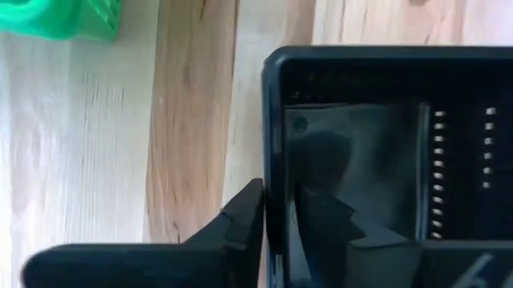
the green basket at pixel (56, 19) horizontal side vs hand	Left.
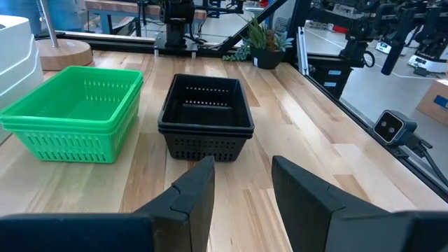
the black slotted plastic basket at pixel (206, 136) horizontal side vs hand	Left.
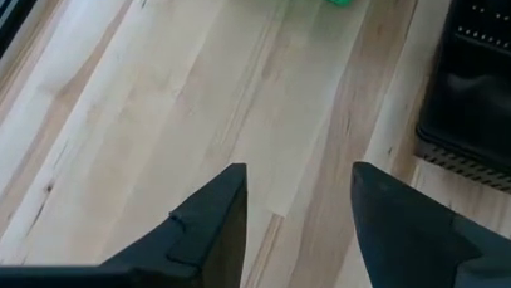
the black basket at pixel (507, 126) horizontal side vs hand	Right.
